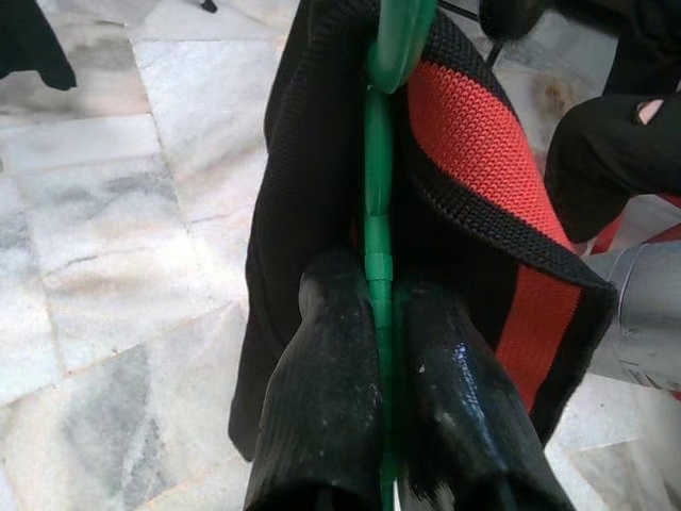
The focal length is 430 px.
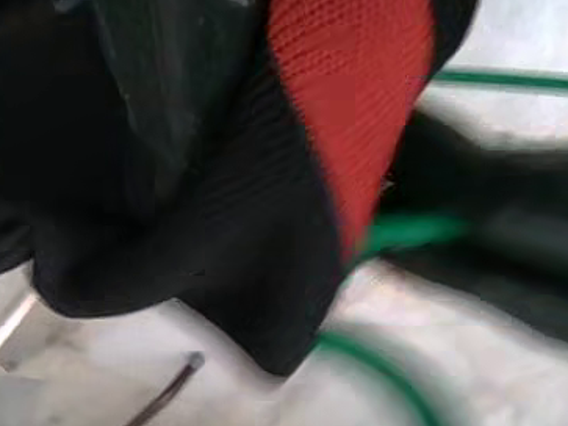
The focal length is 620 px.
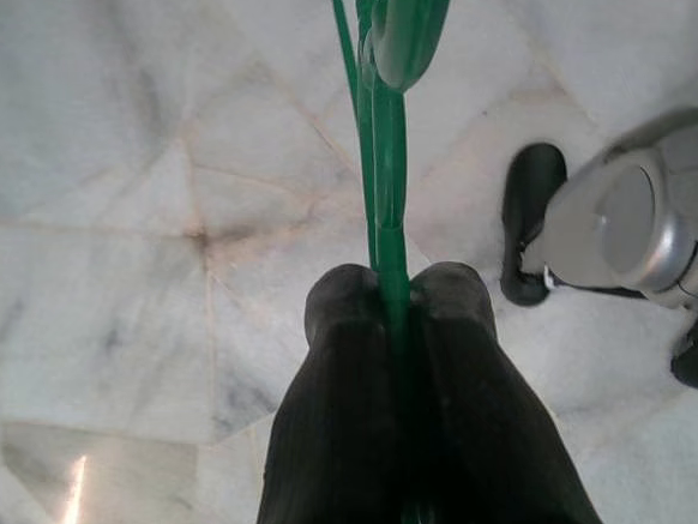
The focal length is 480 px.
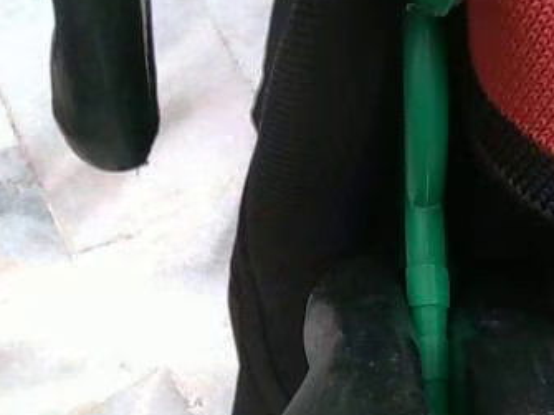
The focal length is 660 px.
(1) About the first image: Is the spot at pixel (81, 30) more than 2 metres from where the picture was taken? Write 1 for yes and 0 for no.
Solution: 0
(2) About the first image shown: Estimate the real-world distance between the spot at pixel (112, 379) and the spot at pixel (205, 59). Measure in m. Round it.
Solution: 0.76 metres
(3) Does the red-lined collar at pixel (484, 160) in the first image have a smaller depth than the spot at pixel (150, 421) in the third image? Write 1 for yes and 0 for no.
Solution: 1
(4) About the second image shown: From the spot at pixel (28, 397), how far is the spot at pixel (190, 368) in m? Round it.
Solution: 0.33 metres
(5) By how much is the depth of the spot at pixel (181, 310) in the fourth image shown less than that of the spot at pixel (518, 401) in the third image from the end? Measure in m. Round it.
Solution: 0.33 metres
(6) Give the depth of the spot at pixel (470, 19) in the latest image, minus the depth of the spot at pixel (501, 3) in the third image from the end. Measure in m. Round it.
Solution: -0.77 metres
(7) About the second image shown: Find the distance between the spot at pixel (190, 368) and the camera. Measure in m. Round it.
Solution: 1.06 metres
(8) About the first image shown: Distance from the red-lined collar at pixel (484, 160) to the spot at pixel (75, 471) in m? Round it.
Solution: 0.83 metres
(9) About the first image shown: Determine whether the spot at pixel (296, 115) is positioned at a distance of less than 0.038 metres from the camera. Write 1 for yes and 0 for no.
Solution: 0
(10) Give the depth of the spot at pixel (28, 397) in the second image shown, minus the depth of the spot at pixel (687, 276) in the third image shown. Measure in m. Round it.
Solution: 0.86 metres
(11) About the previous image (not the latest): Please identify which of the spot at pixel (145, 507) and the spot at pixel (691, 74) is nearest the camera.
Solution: the spot at pixel (691, 74)
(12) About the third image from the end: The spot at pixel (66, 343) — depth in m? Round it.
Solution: 1.04 metres
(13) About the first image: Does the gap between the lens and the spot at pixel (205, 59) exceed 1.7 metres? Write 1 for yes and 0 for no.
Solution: 0
